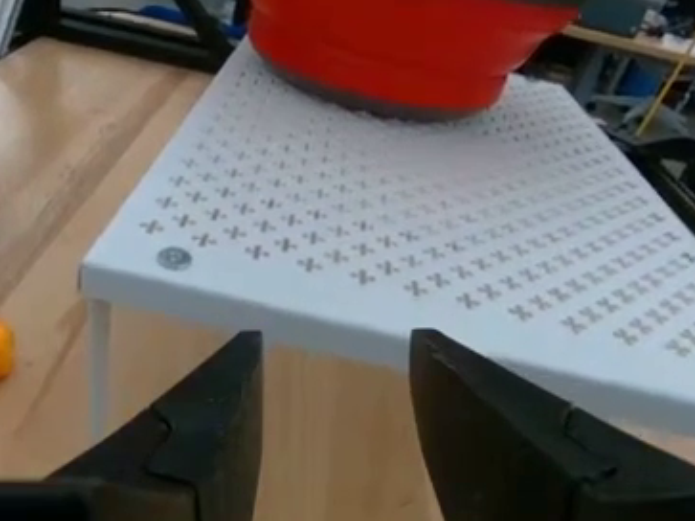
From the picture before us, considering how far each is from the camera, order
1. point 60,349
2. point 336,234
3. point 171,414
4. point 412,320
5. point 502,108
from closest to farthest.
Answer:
point 171,414
point 412,320
point 336,234
point 60,349
point 502,108

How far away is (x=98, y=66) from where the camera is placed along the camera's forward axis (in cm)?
64.0

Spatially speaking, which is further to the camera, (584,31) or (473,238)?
(584,31)

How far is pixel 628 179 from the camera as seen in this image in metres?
0.30

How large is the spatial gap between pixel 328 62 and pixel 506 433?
232 mm

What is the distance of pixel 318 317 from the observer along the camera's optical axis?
0.531ft

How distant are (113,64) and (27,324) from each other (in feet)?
1.43

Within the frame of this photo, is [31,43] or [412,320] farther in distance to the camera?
[31,43]

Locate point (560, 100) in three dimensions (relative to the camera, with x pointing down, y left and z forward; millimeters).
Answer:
(-96, -126, 389)

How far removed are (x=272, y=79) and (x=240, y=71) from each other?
0.055 feet

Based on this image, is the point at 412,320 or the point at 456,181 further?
the point at 456,181

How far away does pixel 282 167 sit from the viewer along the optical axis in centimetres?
22.8

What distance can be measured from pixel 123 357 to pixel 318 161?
0.502 feet

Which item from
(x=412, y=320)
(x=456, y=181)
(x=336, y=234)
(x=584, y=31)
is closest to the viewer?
(x=412, y=320)

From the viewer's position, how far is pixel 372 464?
0.966ft

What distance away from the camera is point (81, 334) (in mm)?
315

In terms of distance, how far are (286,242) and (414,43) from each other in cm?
12.0

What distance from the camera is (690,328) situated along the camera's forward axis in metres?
0.20

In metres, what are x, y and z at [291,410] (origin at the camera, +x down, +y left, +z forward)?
(0.075, 0.028, 0.310)

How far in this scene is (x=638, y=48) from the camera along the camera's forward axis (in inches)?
80.80

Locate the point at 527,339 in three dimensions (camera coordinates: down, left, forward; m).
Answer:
(0.022, -0.048, 0.176)

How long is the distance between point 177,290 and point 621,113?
4110 mm

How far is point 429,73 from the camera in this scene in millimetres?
275
